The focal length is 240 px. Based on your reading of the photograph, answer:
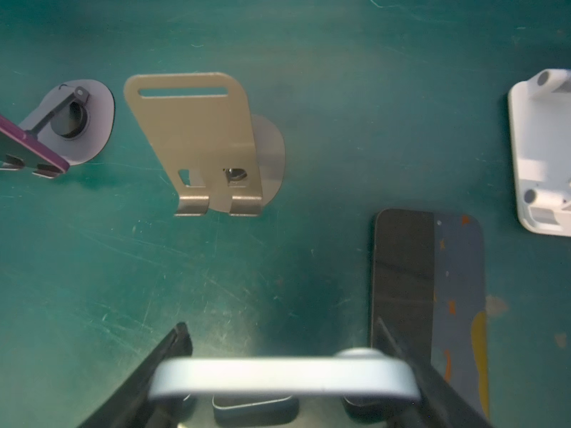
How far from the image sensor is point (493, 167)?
0.19 metres

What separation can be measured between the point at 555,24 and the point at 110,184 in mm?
399

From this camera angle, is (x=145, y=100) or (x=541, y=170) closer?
(x=145, y=100)

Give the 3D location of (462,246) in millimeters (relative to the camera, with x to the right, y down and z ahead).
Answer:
(123, 21, 174)

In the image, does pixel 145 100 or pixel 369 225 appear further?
pixel 369 225

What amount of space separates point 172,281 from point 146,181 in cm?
8.4

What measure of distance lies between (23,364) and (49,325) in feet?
0.10

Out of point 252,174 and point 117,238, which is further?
point 117,238

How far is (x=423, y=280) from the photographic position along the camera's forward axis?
0.17 meters

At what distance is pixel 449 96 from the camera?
0.642 feet

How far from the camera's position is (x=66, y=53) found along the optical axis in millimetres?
228

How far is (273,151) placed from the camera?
199mm

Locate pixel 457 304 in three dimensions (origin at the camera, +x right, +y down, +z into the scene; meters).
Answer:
(0.115, 0.056, 0.171)

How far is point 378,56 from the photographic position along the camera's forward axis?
20.5cm

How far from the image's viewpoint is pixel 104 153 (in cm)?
21.0

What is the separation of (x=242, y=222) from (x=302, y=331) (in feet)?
0.29

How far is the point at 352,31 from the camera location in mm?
210

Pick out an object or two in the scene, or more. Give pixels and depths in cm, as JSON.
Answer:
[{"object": "empty beige metal phone stand", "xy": [196, 140], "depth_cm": 12.1}, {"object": "silver-edged phone", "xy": [284, 374], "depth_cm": 6.1}]
